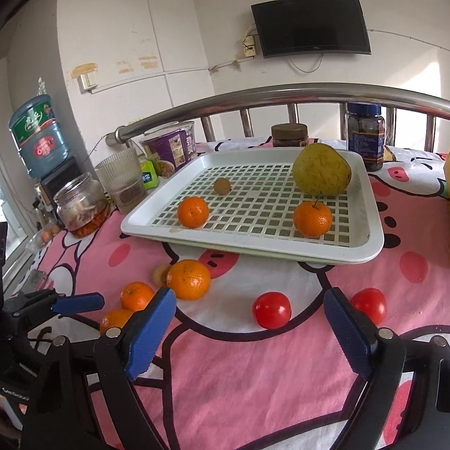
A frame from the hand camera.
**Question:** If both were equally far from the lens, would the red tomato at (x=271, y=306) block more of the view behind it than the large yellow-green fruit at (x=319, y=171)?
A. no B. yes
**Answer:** A

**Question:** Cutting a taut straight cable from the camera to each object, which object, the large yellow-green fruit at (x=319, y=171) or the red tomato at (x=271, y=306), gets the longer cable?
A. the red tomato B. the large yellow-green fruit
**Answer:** B

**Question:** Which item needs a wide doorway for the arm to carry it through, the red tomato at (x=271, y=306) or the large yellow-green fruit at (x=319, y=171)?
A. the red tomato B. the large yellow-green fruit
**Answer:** B

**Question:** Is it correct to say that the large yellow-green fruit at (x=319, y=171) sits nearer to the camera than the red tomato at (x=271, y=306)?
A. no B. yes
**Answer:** A

